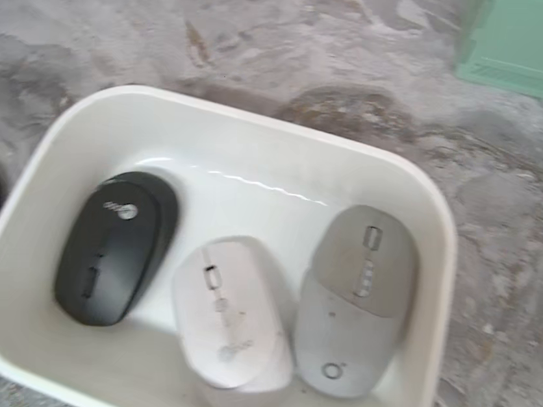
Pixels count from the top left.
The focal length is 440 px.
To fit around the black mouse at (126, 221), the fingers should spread 6 cm.
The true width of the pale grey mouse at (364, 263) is 6 cm.
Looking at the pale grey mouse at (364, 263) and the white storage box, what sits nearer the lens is the pale grey mouse.
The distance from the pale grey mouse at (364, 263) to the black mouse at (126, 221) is 15 cm.
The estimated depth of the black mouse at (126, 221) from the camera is 28 cm.
